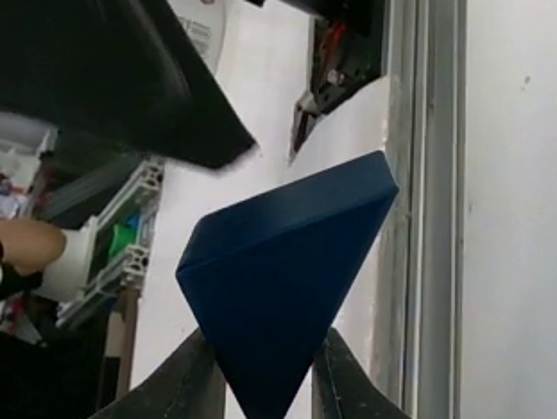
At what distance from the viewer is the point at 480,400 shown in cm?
32.0

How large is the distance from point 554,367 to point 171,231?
604 mm

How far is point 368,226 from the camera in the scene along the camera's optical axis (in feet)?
0.381

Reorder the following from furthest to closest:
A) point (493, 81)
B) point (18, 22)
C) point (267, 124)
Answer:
point (267, 124)
point (493, 81)
point (18, 22)

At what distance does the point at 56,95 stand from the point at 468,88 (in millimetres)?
335

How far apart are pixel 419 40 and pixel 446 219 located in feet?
0.453

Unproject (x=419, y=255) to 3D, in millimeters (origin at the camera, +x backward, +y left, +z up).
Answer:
(-402, -81, -27)

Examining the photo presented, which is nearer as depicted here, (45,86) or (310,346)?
(45,86)

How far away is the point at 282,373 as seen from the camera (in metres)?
0.130

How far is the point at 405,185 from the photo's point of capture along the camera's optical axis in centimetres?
43.2

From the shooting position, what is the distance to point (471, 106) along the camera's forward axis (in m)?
0.391

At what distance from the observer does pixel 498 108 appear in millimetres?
371

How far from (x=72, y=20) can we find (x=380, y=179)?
0.176 ft

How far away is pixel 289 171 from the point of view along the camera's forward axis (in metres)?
0.584

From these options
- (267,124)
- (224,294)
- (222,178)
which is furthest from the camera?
(222,178)

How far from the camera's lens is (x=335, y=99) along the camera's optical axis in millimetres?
529

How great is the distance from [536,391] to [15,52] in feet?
0.862

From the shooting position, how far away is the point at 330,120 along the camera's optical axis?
52.5 centimetres

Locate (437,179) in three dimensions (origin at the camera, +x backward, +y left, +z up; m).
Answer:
(-0.404, -0.092, 0.017)

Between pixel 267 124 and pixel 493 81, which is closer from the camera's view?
pixel 493 81

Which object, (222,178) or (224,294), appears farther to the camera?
(222,178)

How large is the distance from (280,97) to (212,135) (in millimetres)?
485

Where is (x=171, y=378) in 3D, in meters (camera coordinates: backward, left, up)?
(-0.108, 0.017, -0.026)
